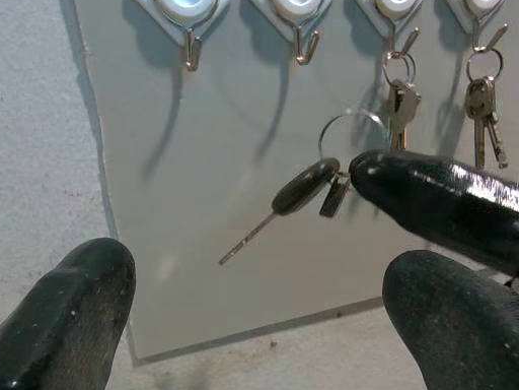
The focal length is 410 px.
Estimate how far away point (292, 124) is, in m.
0.24
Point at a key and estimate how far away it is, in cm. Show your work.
Location: (403, 96)
Endpoints: (389, 113), (414, 116)
Apparent size = √((414 − 389)² + (116 − 113)²) = 25 px
Real size ≈ 1.5 cm
Distance from the camera = focal length × real size ÷ apparent size = 410 × 1.5 ÷ 25 = 24.6 cm
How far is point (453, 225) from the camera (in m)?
0.14
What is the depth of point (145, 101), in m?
0.22
